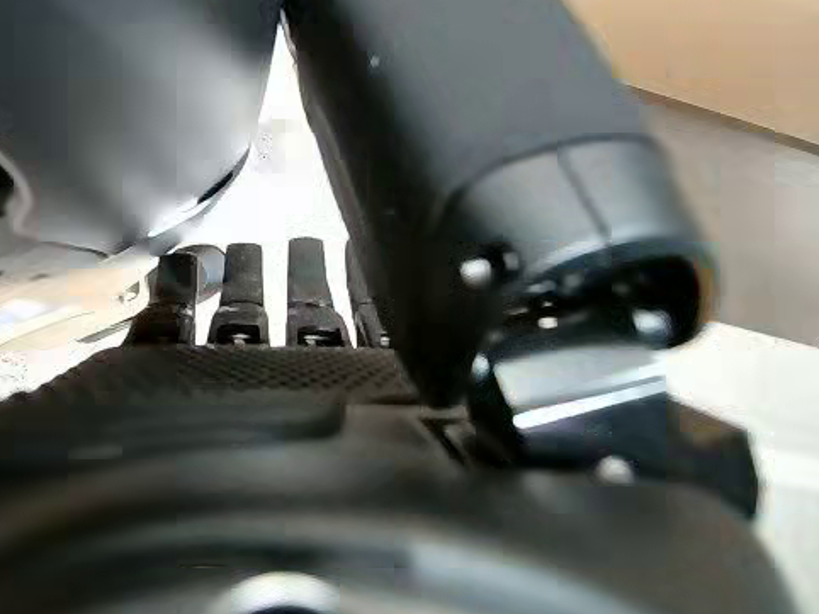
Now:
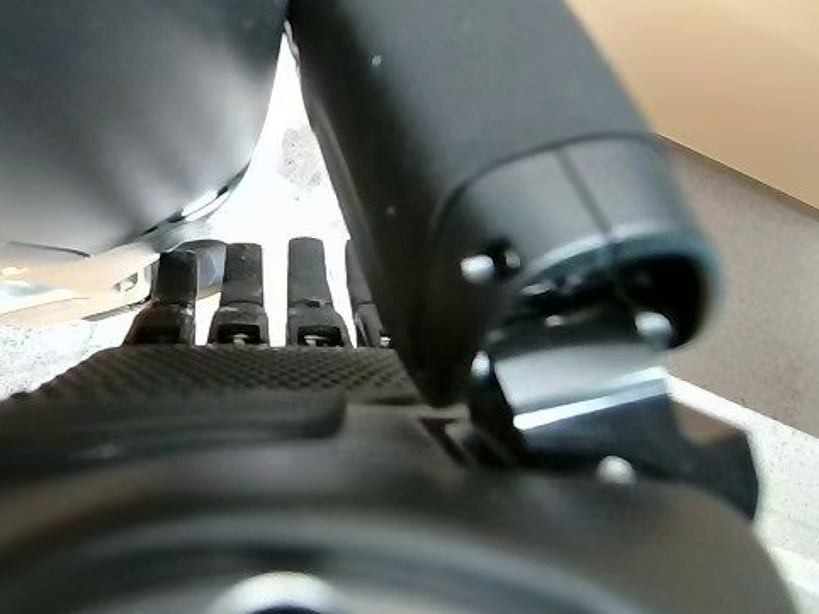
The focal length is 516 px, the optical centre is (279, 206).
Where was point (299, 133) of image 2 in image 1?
[273, 124]
